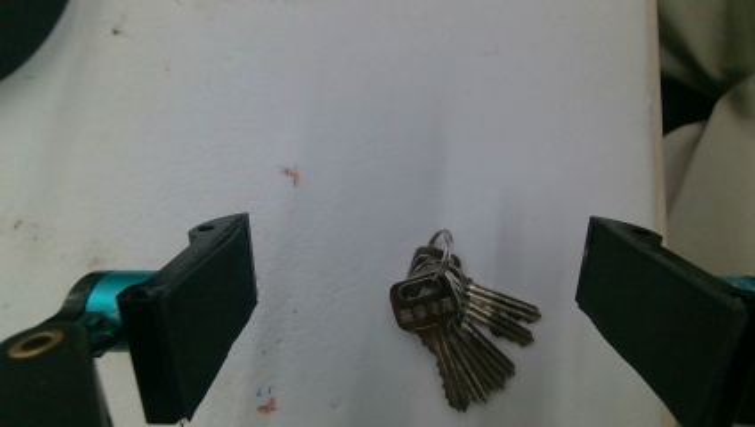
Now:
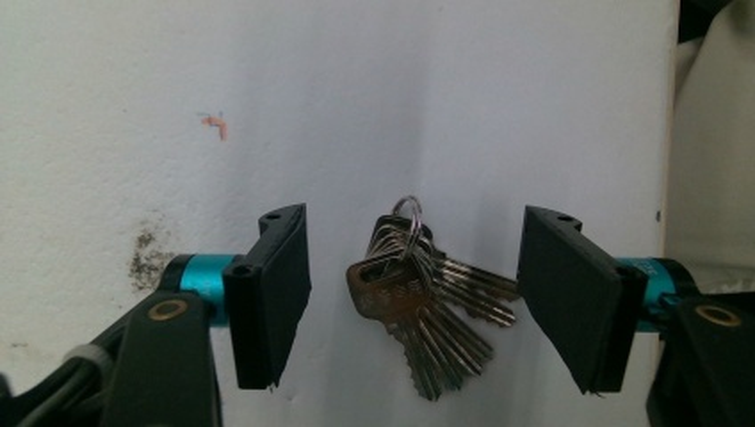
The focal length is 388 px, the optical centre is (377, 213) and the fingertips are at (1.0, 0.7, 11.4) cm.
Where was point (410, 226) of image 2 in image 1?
[443, 254]
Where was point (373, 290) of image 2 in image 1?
[411, 306]
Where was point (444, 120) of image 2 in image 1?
[470, 173]
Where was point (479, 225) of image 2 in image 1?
[501, 257]
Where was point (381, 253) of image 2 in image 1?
[419, 275]
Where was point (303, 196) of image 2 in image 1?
[356, 231]
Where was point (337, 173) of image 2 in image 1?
[385, 213]
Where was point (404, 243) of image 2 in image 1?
[437, 267]
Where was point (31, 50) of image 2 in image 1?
[162, 120]
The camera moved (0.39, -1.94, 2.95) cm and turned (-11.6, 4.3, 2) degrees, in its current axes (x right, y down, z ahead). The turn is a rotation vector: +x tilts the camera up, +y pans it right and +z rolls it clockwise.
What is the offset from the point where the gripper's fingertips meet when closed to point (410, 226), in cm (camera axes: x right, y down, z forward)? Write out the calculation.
Same point in image 1: (443, 254)
Lens distortion: small
Corrected for the turn = (443, 254) rotated by (11.6, -4.3, -2) degrees = (413, 173)
Shift in y = 173 - 226 = -53 px
Pixels from centre = 173 - 213 = -40 px
Depth = (focal length * move down - pixels from centre * move ahead) / shift = (388 * (-1.94) - (-40) * 2.95) / (-53) = (-752.72 - (-118)) / (-53) = -634.72 / (-53) = 12.0 cm
Right of the camera = (x - centre x) * depth / focal length = (410 - 377) * 12.0 / 388 = 1.0 cm
Down from the camera = (y - centre y) * depth / focal length = (226 - 213) * 12.0 / 388 = 0.4 cm
Offset = (right, down, depth) - fingertips = (1.0, 0.4, 12.0) - (1.0, 0.7, 11.4) = (0.0, -0.3, 0.6) cm
If I closed now, would that point be between the fingertips? maybe
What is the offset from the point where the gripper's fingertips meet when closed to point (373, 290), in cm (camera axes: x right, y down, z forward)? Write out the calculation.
Same point in image 1: (411, 306)
Lens distortion: small
Corrected for the turn = (411, 306) rotated by (11.6, -4.3, -2) degrees = (383, 225)
Shift in y = 225 - 290 = -65 px
Pixels from centre = 225 - 213 = 12 px
Depth = (focal length * move down - pixels from centre * move ahead) / shift = (388 * (-1.94) - 12 * 2.95) / (-65) = (-752.72 - 35.4) / (-65) = -788.12 / (-65) = 12.1 cm
Right of the camera = (x - centre x) * depth / focal length = (373 - 377) * 12.1 / 388 = -0.1 cm
Down from the camera = (y - centre y) * depth / focal length = (290 - 213) * 12.1 / 388 = 2.4 cm
Offset = (right, down, depth) - fingertips = (-0.1, 2.4, 12.1) - (1.0, 0.7, 11.4) = (-1.1, 1.7, 0.7) cm
If I closed now, would that point be between the fingertips? no
